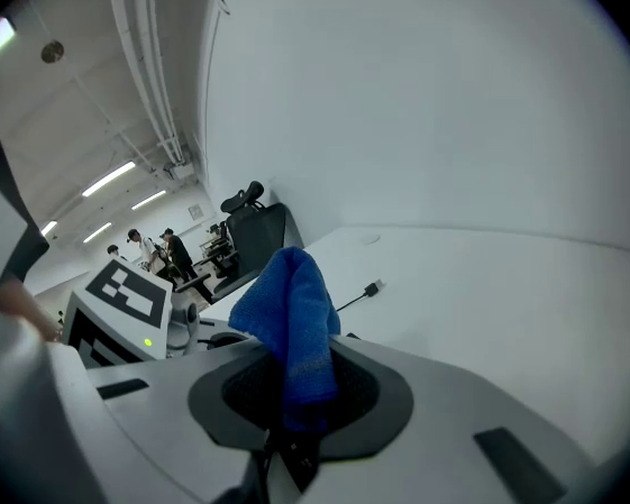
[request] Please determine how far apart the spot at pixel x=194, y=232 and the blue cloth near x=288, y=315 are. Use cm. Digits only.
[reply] 434.8
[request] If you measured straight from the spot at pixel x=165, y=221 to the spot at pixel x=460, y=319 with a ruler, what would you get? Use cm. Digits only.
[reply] 474.9
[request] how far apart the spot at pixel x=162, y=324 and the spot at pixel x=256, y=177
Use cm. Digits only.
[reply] 112.7
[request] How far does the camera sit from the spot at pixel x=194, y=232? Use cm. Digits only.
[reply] 342.0
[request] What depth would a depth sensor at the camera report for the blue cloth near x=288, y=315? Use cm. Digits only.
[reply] 9.6
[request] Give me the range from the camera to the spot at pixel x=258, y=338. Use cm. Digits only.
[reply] 7.8
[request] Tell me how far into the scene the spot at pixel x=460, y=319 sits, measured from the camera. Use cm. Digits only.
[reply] 15.8
